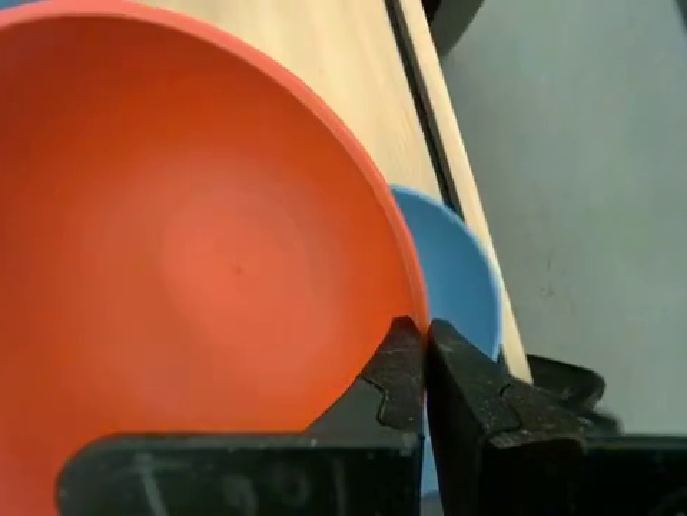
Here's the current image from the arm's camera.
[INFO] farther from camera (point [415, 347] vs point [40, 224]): Point [40, 224]
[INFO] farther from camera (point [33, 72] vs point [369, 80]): Point [369, 80]
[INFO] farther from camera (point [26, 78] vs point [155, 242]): Point [155, 242]
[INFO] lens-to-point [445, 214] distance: 238mm
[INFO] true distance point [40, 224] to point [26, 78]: 46mm
